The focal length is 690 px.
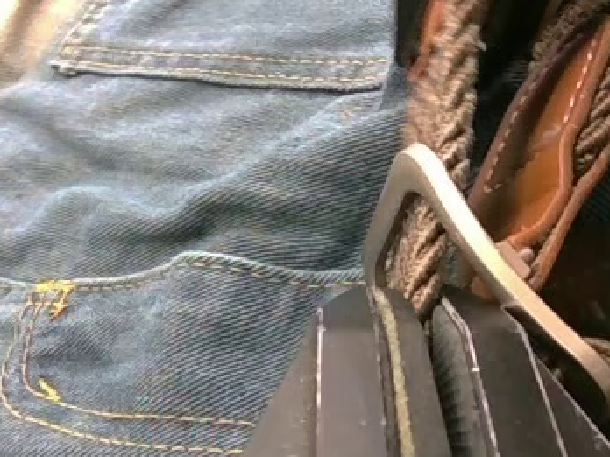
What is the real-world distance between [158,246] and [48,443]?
0.053 meters

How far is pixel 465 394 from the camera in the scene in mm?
67

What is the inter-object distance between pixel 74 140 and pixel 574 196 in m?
0.177

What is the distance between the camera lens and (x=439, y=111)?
0.101 meters

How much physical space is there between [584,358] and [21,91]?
0.801 ft

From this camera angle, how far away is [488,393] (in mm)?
65

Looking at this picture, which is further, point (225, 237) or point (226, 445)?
point (225, 237)

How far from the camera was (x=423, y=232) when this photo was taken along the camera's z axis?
0.092m

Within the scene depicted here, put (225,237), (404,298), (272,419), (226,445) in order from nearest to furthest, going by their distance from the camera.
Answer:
(272,419)
(404,298)
(226,445)
(225,237)

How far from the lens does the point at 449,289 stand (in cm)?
8.9

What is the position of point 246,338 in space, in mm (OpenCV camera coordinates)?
(-12, 22, 141)

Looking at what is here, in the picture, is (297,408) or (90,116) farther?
(90,116)

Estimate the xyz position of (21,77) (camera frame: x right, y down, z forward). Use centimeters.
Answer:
(-10.8, -5.7, 28.2)

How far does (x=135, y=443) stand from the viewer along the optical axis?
0.465 feet

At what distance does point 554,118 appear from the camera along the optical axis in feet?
0.331

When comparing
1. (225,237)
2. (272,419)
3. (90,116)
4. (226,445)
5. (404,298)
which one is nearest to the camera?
(272,419)

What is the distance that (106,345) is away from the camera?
166 mm

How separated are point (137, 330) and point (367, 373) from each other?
0.103 metres

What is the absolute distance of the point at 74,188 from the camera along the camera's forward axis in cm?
21.1

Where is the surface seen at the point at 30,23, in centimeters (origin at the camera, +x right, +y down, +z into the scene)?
(-11.3, -8.4, 30.5)

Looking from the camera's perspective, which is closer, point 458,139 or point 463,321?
point 463,321

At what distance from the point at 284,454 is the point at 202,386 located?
8.1 centimetres

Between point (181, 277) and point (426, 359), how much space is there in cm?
9.8
